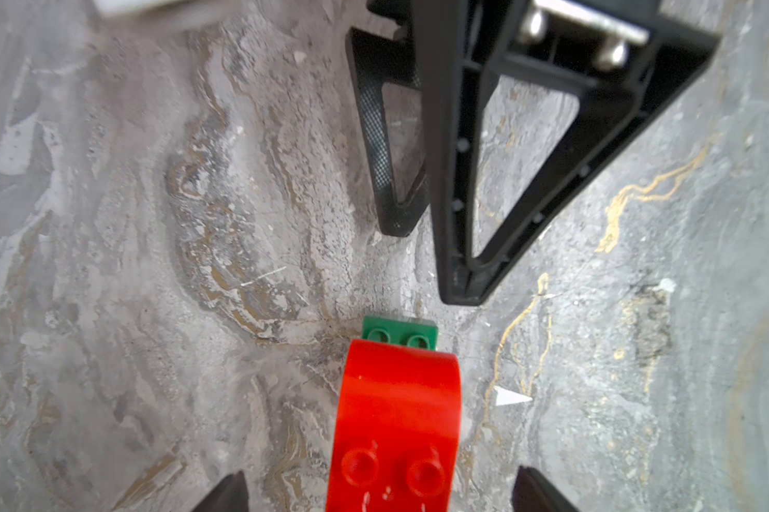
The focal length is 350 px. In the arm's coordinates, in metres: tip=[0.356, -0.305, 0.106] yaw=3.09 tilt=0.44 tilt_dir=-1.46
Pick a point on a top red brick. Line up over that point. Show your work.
Top red brick: pixel (398, 401)
Spot straight below the gripper: (381, 486)
Gap right in the image ≈ 0.005 m
Gap up in the image ≈ 0.023 m
Image right, in the arm's axes = (cos(yaw), sin(yaw)) = (cos(3.09), sin(3.09)) = (-0.999, 0.052)
Image up, in the arm's axes = (-sin(yaw), cos(yaw)) = (-0.052, -0.999)
Move = gap right × image right + gap up × image up = 0.005 × (-0.999, 0.052) + 0.023 × (-0.052, -0.999) = (-0.006, -0.023) m
New position = tip + move = (0.356, -0.305) + (-0.006, -0.023) = (0.350, -0.328) m
Distance to move = √((-0.006)² + (-0.023)²) = 0.024 m
Already lined up (within 0.02 m)? 0.024 ≥ 0.02, so no
